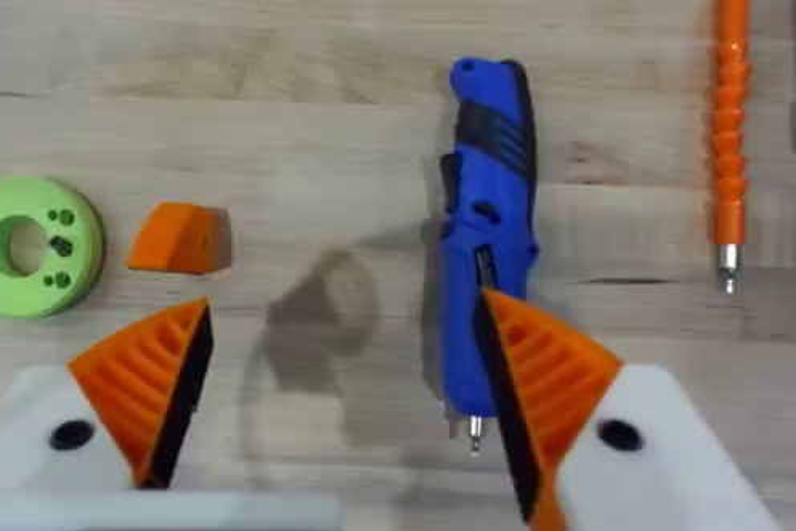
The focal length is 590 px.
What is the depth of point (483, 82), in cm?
33.4
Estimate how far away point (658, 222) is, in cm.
36.3
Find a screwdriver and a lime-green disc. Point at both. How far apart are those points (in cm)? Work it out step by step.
Screwdriver: at (490, 166), depth ≈ 33.0 cm
Lime-green disc: at (16, 199), depth ≈ 35.9 cm
Difference in the image plane ≈ 28.2 cm
Depth difference = 35.9 - 33.0 = 2.9 cm
Straight-line distance = sqrt(difference in the image plane^2 + depth difference^2) = sqrt(28.2^2 + 2.9^2) = 28.3 cm
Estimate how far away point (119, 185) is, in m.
0.38
